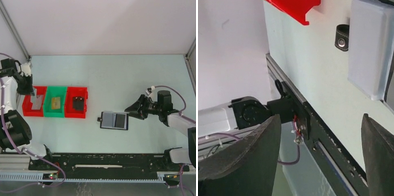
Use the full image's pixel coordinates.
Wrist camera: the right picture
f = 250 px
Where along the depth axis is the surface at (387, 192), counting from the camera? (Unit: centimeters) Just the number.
8.8

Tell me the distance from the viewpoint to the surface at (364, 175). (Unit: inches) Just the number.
13.6

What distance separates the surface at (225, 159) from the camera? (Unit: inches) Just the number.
3.3

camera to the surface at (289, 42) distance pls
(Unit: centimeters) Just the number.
56.1

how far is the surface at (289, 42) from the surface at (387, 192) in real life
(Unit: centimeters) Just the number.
50.2

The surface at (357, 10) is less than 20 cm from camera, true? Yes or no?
no

